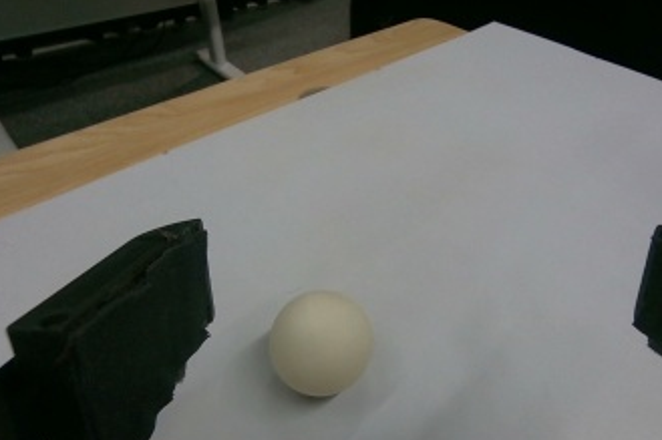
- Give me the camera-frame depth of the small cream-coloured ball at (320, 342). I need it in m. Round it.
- About 0.15 meters.
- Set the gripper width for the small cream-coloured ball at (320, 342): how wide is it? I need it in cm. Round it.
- Probably around 4 centimeters.
